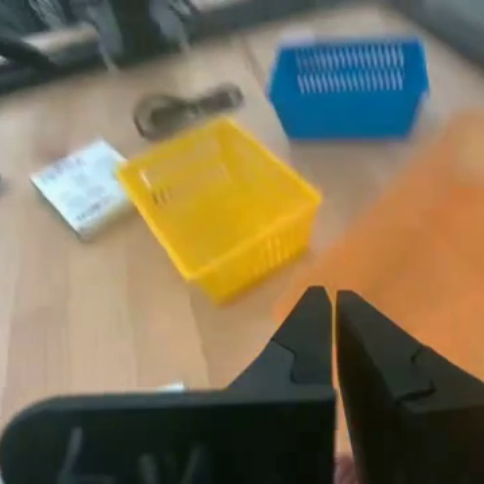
(1) Does the yellow bin located at 226,203 need to move down or up in the image so that it reaches the blue basket located at 346,98?
Solution: Up
(2) For the yellow bin located at 226,203 to end up at the blue basket located at 346,98, does it shift right or left?
Solution: Right
